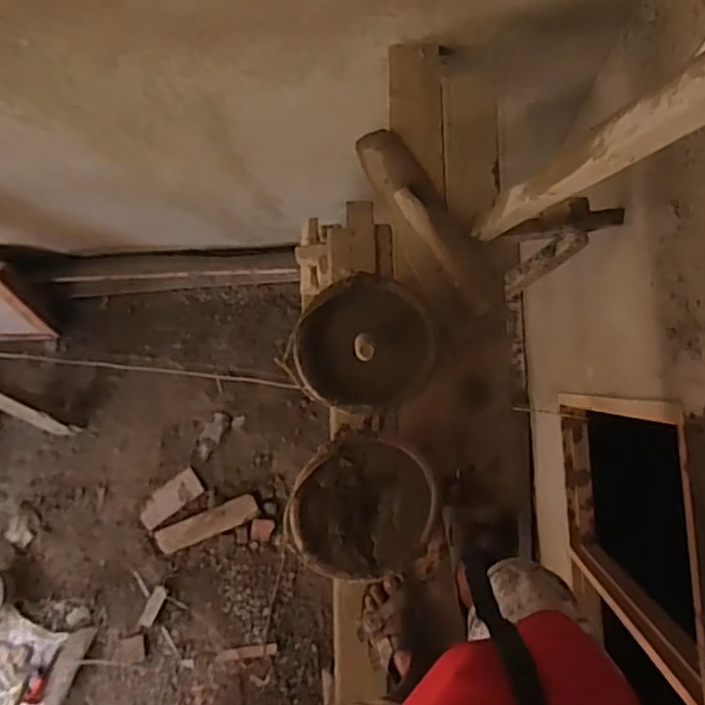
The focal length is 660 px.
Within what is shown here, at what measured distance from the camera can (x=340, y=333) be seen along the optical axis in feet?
4.08

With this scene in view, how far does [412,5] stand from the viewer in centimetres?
128.8

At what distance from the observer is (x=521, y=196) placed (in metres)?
1.03

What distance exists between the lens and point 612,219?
142.4 cm

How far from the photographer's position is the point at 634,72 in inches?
50.89

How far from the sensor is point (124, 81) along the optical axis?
170.3 cm

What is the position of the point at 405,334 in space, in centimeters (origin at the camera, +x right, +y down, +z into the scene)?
(11.5, -4.1, 124.7)

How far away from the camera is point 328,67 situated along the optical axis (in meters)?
1.56

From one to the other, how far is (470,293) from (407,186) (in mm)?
271

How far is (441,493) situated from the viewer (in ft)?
4.38

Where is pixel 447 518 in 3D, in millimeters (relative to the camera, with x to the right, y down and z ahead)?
(206, 323, 1326)

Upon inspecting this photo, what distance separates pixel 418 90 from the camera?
4.781 feet

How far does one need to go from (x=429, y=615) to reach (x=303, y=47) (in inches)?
49.19

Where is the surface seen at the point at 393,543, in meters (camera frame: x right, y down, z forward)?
(0.092, 0.334, 1.212)

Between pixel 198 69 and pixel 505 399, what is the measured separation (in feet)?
3.43

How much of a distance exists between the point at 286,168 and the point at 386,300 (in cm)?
146.8

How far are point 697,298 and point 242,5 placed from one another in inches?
42.56
